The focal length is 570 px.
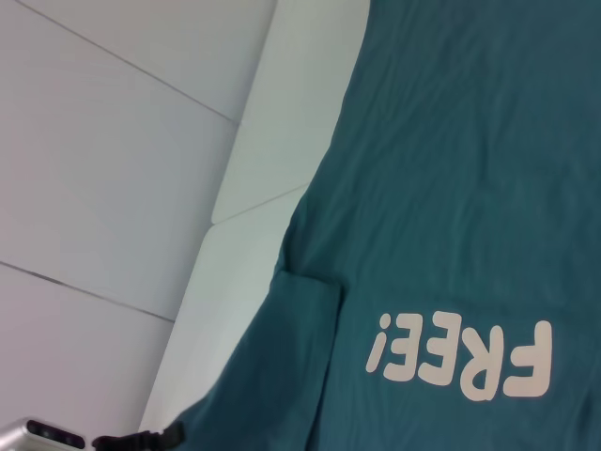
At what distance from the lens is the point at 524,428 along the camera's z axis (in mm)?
343

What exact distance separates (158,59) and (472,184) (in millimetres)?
736

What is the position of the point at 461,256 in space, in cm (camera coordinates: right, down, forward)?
(12.1, 2.2, 44.3)

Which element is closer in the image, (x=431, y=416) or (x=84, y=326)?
(x=431, y=416)

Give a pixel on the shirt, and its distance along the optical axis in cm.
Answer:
(451, 188), 48.7 cm

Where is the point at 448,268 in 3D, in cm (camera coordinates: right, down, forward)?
(11.3, 3.2, 45.0)

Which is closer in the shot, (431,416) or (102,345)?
(431,416)

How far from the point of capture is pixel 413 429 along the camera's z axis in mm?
414

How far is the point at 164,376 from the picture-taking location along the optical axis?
886 millimetres

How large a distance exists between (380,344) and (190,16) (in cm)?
81.4

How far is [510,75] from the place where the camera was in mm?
481

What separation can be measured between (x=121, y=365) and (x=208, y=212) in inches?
11.90

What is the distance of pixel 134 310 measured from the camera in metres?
0.965

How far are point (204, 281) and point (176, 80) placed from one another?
1.266 feet

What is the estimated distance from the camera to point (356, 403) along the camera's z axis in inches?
18.81

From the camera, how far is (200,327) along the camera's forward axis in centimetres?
84.2

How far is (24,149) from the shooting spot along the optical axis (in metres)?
0.894

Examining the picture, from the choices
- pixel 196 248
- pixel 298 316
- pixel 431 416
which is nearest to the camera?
pixel 431 416
